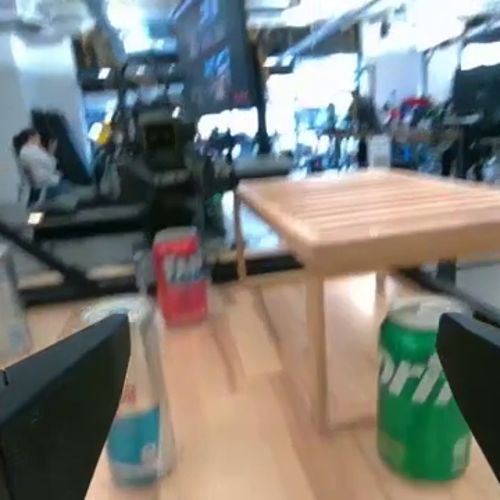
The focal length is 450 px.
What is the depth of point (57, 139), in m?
3.74
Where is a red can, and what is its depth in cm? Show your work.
Position in the image: (177, 254)
Endpoints: (174, 228), (186, 324)
Size in the image = √((186 - 174)² + (324 - 228)²) = 97 px
Real size ≈ 13.0 cm
Depth = focal length × real size / size in the image = 450 × 13.0 / 97 = 60.3 cm
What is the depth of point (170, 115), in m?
0.59
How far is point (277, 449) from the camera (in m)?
0.36
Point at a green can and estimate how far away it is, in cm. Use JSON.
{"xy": [424, 438], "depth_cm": 30.3}
